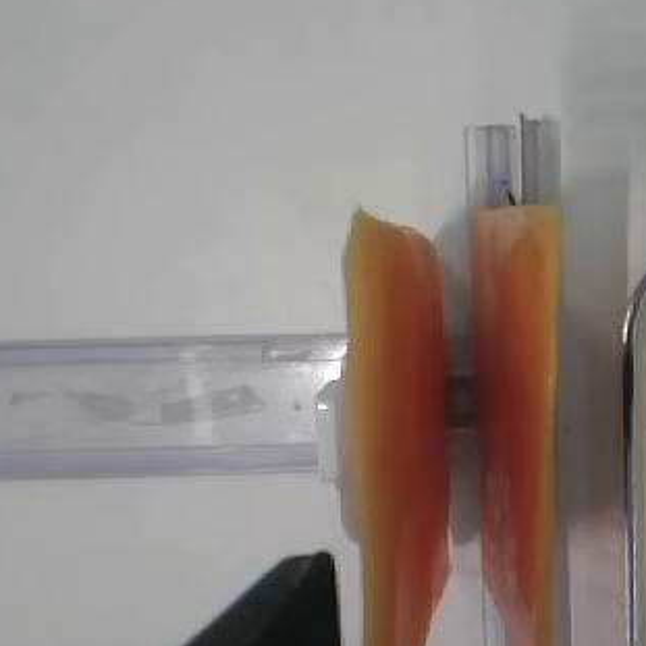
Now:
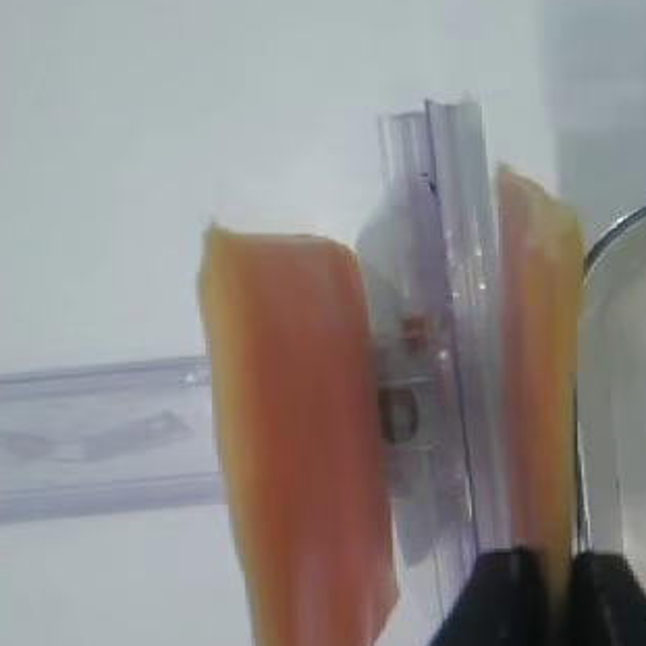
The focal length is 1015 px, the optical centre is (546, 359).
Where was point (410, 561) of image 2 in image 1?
[460, 540]
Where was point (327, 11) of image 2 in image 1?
[425, 28]
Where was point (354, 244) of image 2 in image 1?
[434, 240]
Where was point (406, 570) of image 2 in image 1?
[455, 547]
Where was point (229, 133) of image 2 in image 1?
[326, 133]
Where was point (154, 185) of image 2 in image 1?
[252, 175]
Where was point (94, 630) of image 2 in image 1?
[156, 585]
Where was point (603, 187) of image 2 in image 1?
out of view
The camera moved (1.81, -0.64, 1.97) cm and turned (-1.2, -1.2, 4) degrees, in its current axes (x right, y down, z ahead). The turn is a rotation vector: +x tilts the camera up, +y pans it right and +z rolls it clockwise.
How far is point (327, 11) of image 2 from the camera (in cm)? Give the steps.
In image 1: (425, 28)
Lens distortion: small
With the camera's turn undone = (425, 28) rotated by (1.2, 1.2, -4) degrees = (422, 14)
Disparity in x = 422 - 327 = 95 px
Pixels from centre = 422 - 546 = -124 px
Depth = (focal length × move right - pixels from centre × move ahead) / disparity = (1015 × 1.81 - (-124) × 1.97) / 95 = (1837.15 - (-244.28)) / 95 = 2081.43 / 95 = 21.9 cm
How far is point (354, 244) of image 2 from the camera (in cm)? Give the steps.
In image 1: (434, 240)
Lens distortion: small
With the camera's turn undone = (434, 240) rotated by (1.2, 1.2, -4) degrees = (446, 226)
Disparity in x = 446 - 354 = 92 px
Pixels from centre = 446 - 546 = -100 px
Depth = (focal length × move right - pixels from centre × move ahead) / disparity = (1015 × 1.81 - (-100) × 1.97) / 92 = (1837.15 - (-197)) / 92 = 2034.15 / 92 = 22.1 cm
